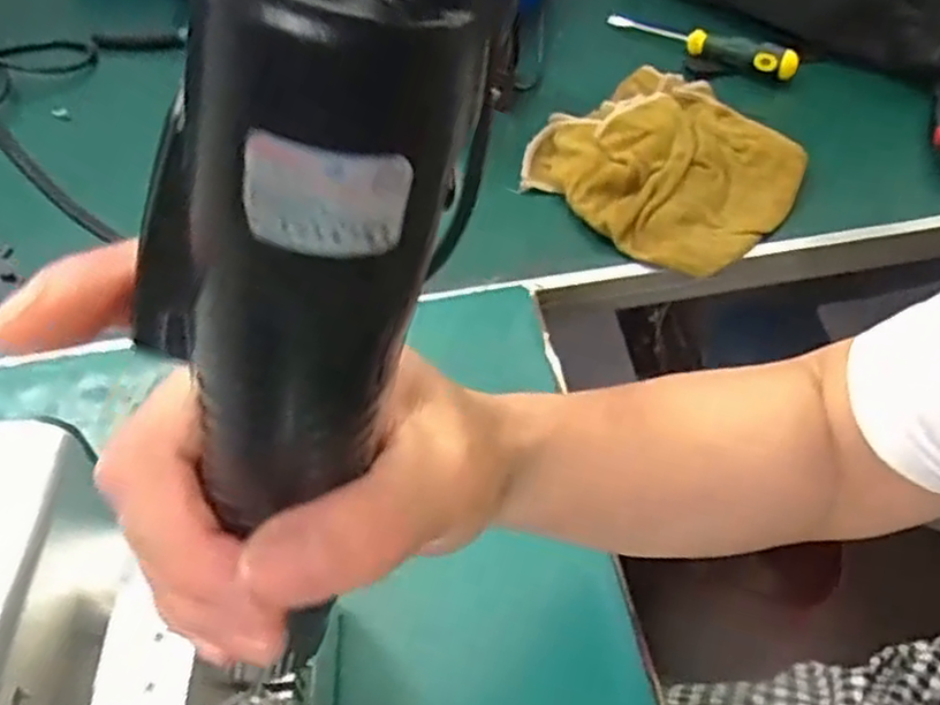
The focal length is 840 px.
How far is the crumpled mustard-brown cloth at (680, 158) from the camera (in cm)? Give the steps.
Endpoints: (551, 116), (754, 247)
True size ≈ 16.0 cm
Size in pixels = √((754 − 551)² + (247 − 116)²) = 242 px
Depth = focal length × true size ÷ size in pixels = 840 × 16.0 ÷ 242 = 55.5 cm
